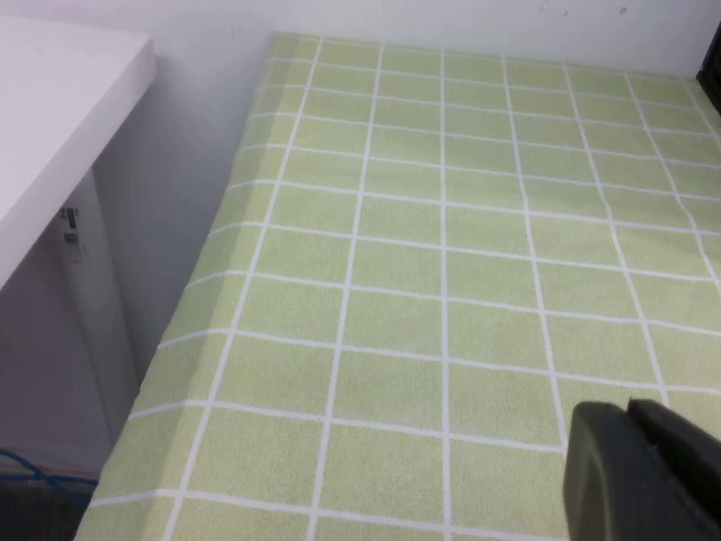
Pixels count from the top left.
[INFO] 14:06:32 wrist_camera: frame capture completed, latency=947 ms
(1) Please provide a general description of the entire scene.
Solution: The photo shows a surface covered with a pale green cloth bearing a grid of white lines, with nothing resting on the open area of the cloth. A white tabletop stands to the left, and a plain pale wall is visible behind. Part of a dark gripper appears in the lower right corner.
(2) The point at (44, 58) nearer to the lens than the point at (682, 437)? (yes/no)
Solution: No.
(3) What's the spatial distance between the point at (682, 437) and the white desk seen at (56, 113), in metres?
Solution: Just about 0.419 metres.
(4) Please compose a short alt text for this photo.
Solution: A bare, green-and-white checked cloth is seen from a camera beside a dark gripper.
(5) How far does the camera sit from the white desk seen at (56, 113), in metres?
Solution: Maybe 0.424 metres.
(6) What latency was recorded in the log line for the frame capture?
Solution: The recorded latency was 947 ms.
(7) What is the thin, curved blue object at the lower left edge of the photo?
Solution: A cable
